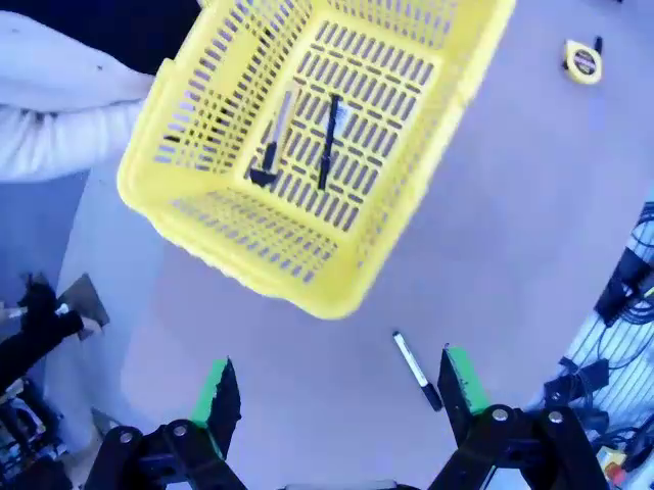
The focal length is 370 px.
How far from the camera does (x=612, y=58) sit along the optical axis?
1.221 ft

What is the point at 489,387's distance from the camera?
47.0 cm

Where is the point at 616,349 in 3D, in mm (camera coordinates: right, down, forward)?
(585, 203, 556)

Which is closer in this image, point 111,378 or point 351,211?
point 351,211

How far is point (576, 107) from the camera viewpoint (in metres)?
0.398

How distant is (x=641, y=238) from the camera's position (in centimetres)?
52.3

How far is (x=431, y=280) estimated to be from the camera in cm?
46.6

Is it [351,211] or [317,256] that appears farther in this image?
[351,211]

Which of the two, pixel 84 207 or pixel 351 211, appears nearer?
pixel 351 211

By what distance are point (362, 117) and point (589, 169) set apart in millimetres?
322

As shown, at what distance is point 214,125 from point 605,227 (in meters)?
0.530

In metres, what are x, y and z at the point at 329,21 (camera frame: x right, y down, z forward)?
(0.006, -0.308, 0.437)

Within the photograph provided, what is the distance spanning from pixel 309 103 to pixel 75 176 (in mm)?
1716

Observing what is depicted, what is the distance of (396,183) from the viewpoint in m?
0.343

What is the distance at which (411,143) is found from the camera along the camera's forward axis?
381 millimetres

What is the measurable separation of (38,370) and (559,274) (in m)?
2.771

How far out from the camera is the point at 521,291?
1.465ft
